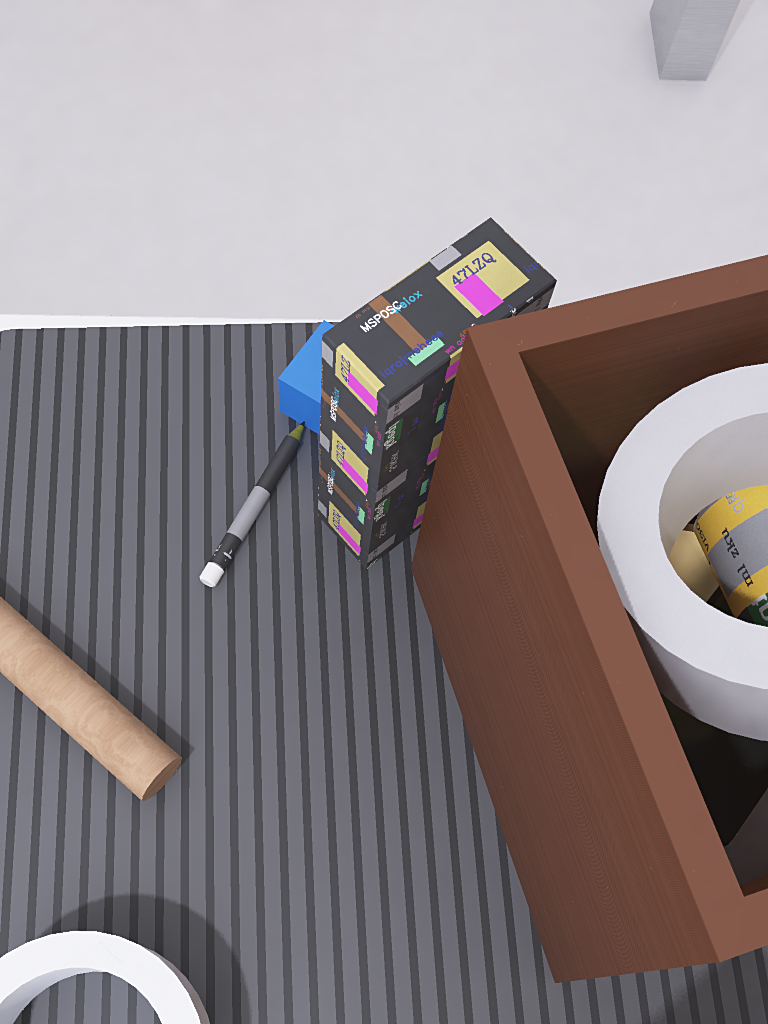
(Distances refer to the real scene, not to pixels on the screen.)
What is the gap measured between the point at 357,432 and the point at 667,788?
7.84 inches

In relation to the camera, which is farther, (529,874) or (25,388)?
(25,388)

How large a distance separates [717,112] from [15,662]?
5.085 feet

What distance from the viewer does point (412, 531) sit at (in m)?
0.581

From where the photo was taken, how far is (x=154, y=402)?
23.84 inches

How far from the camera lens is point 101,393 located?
1.987ft

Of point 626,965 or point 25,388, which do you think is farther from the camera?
point 25,388

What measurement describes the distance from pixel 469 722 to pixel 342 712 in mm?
60

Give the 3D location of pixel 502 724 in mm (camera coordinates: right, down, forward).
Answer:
(48, 86, 474)

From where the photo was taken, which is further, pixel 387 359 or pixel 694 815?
pixel 387 359

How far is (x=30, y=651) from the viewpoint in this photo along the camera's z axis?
0.524 m

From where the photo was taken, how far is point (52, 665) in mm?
523

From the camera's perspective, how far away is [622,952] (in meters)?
0.391

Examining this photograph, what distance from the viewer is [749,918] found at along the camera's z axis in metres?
0.309

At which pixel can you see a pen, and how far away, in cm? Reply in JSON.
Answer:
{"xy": [251, 508], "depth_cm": 57.6}

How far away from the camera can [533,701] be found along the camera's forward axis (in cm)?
41.8

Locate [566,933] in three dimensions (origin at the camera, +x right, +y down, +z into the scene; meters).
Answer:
(0.072, 0.166, 0.462)

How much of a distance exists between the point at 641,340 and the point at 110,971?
310 millimetres
